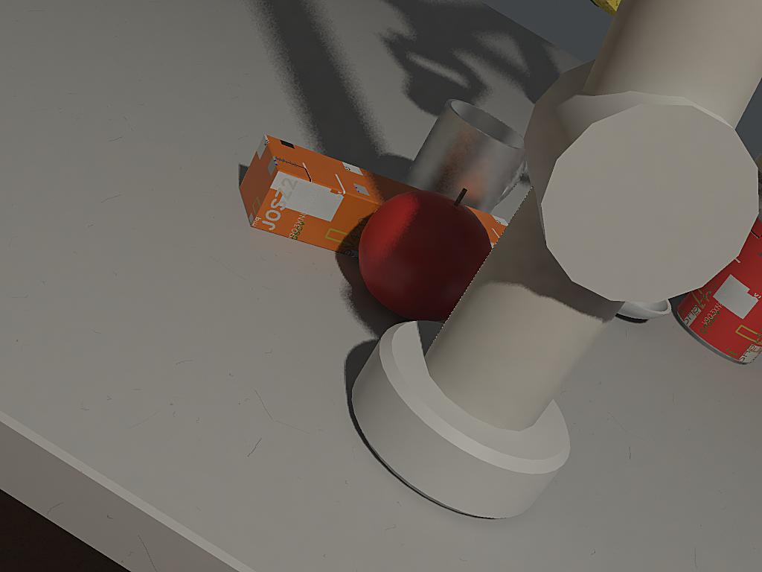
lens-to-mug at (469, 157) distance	56.6 cm
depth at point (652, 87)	29.5 cm
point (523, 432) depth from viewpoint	36.5 cm
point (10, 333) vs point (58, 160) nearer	point (10, 333)
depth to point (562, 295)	32.8 cm
